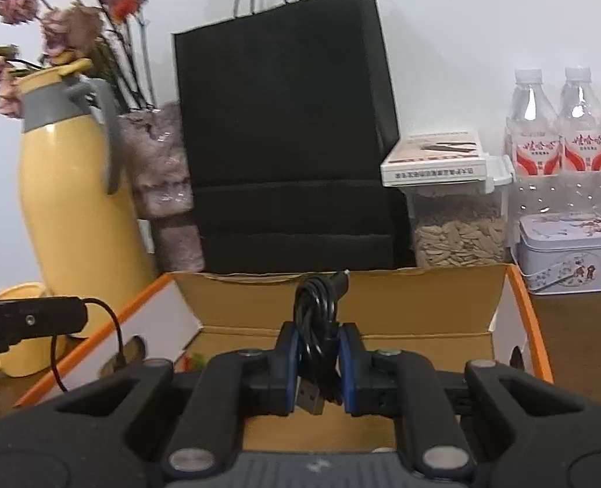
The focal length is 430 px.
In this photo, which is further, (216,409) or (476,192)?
(476,192)

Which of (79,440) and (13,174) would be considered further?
(13,174)

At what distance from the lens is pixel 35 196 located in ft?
1.36

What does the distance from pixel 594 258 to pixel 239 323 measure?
36.9cm

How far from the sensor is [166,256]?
0.59m

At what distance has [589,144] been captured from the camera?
1.296 feet

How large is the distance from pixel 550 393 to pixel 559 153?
17.38 inches

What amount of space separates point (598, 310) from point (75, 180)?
55.2cm

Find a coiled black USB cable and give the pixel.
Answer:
[317, 322]

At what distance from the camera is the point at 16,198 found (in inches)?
34.93

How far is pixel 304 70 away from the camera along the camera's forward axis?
42.9 centimetres

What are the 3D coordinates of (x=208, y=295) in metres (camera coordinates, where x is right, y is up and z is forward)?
(-0.092, -0.052, 0.427)

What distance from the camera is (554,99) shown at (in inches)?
16.91

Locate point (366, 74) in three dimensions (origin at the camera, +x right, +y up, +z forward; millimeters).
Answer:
(63, 165, 397)

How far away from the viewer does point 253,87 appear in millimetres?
462

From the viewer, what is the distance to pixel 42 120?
0.41m

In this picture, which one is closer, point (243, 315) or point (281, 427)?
point (281, 427)

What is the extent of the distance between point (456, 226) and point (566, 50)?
0.26 meters
